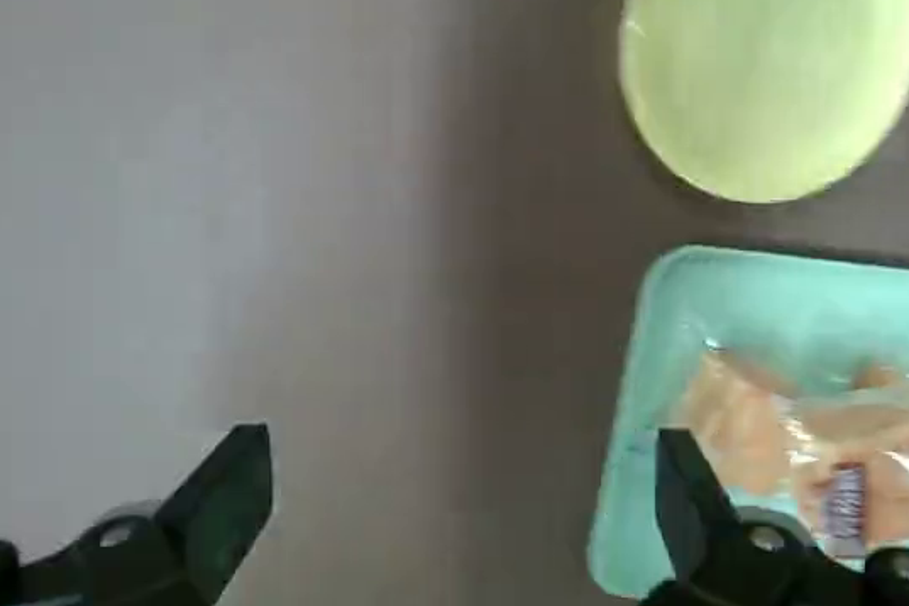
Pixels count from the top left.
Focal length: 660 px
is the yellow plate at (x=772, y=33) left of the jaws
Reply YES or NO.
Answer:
NO
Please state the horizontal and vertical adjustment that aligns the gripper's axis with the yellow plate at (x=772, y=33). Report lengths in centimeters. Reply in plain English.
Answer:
To center the yellow plate at (x=772, y=33) on the tool axis, the gripper moves 16.7cm to the right and 13.5cm up.
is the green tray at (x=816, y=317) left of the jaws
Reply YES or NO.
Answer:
NO
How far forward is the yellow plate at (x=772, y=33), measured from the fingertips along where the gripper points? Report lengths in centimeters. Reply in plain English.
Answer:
The forward distance from the fingertips along the gripper's axis to the yellow plate at (x=772, y=33) is 26.0cm.
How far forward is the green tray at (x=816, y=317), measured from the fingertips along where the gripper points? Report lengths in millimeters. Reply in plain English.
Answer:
The fingertips would draw level with the green tray at (x=816, y=317) after a forward move of 290mm.
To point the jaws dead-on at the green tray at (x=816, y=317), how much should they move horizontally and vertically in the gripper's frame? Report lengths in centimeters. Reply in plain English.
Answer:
The in-plane displacement from the gripper axis to the green tray at (x=816, y=317) amounts to 21.8cm to the right and 4.9cm down.
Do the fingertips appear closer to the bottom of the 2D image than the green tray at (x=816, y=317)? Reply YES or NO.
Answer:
YES.
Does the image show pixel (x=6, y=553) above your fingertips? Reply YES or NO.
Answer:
NO.
